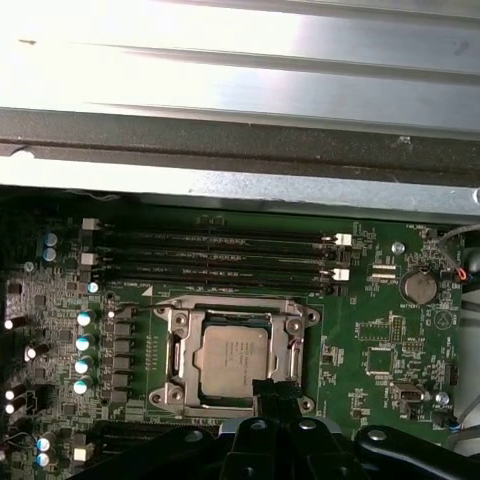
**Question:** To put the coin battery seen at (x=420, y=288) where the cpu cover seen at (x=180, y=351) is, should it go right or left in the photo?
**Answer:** Left.

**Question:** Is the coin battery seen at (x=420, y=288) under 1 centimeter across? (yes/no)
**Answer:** No.

